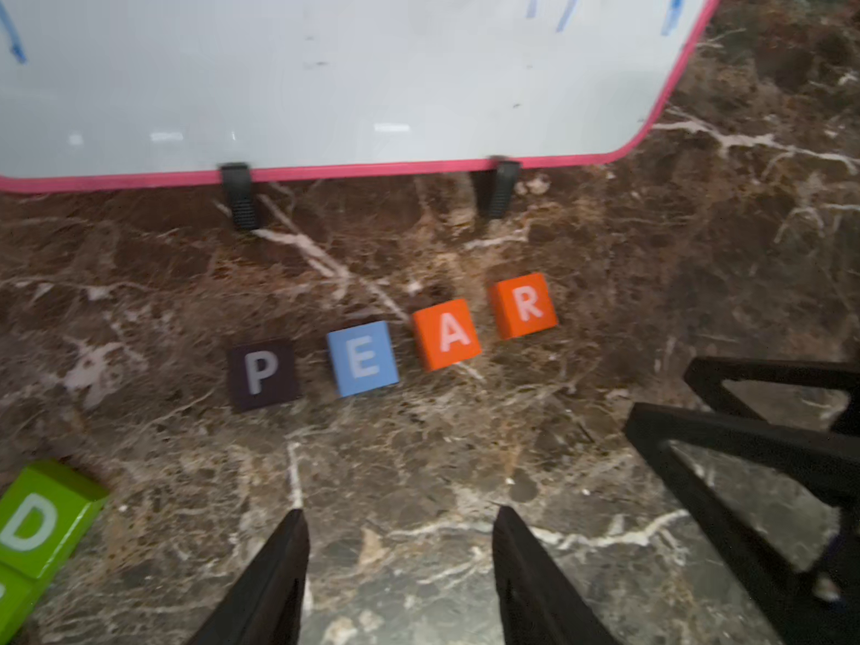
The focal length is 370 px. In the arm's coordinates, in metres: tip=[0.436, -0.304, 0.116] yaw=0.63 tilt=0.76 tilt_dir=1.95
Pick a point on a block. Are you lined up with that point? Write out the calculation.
Block: pixel (358, 347)
Spot straight below the gripper: (356, 478)
Gap right in the image ≈ -0.003 m
Gap up in the image ≈ 0.059 m
Image right, in the arm's axes = (cos(yaw), sin(yaw)) = (cos(0.63), sin(0.63)) = (0.808, 0.589)
Image up, in the arm's axes = (-sin(yaw), cos(yaw)) = (-0.589, 0.808)
Move = gap right · image right + gap up · image up = -0.003 · (0.808, 0.589) + 0.059 · (-0.589, 0.808) = (-0.037, 0.046) m
New position = tip + move = (0.436, -0.304) + (-0.037, 0.046) = (0.399, -0.258) m
Length of the move = √((-0.037)² + 0.046²) = 0.059 m
Lined up (within 0.02 m)? 0.059 ≥ 0.02, so no
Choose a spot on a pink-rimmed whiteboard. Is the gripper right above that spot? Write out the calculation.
Pink-rimmed whiteboard: pixel (70, 94)
Spot straight below the gripper: (356, 478)
Gap right in the image ≈ -0.120 m
Gap up in the image ≈ 0.139 m
Image right, in the arm's axes = (cos(yaw), sin(yaw)) = (cos(0.63), sin(0.63)) = (0.808, 0.589)
Image up, in the arm's axes = (-sin(yaw), cos(yaw)) = (-0.589, 0.808)
Move = gap right · image right + gap up · image up = -0.120 · (0.808, 0.589) + 0.139 · (-0.589, 0.808) = (-0.179, 0.042) m
New position = tip + move = (0.436, -0.304) + (-0.179, 0.042) = (0.257, -0.262) m
Length of the move = √((-0.179)² + 0.042²) = 0.184 m
Lined up (within 0.02 m)? 0.184 ≥ 0.02, so no
